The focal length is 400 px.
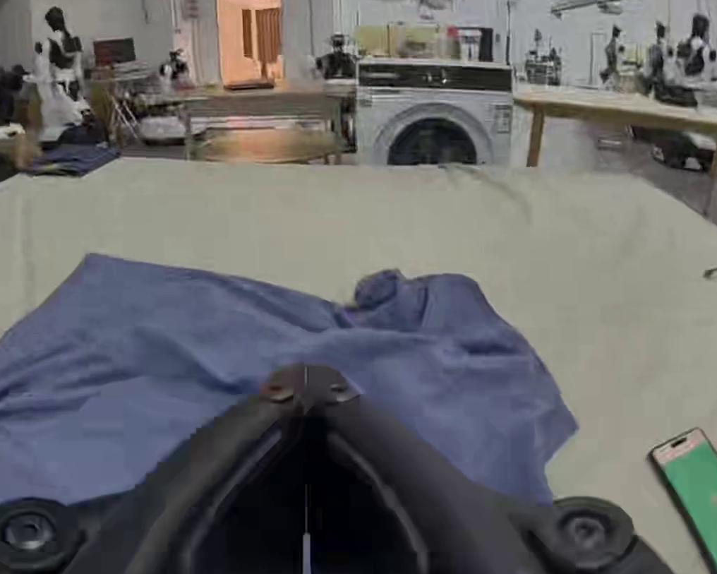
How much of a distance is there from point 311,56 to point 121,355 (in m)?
6.199

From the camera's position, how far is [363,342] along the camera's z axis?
40.4 cm

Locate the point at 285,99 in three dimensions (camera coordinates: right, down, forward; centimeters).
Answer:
(-27.8, -72.7, 142.1)

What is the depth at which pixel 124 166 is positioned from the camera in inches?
40.87

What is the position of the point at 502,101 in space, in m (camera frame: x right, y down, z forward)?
(0.536, -0.633, 1.280)

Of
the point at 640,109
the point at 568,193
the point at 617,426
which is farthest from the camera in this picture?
the point at 640,109

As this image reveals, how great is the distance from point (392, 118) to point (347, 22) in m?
5.976

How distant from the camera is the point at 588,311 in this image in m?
0.497

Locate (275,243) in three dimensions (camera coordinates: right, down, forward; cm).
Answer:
(-13.8, -7.1, 65.8)

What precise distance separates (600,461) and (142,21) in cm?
675.9

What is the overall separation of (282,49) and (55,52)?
3760 mm

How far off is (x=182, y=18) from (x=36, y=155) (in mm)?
3802

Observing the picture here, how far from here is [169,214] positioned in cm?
73.9

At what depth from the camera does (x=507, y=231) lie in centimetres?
70.1

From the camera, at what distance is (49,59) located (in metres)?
2.442

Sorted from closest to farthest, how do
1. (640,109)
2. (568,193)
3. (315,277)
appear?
1. (315,277)
2. (568,193)
3. (640,109)

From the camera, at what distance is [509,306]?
517 mm

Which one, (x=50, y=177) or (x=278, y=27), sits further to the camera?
(x=278, y=27)

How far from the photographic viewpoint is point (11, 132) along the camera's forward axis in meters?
2.164

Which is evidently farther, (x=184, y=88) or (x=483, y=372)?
(x=184, y=88)

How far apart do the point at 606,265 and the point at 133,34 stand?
21.457 feet

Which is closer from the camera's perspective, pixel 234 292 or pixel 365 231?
pixel 234 292

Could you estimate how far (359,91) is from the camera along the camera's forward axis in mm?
1308
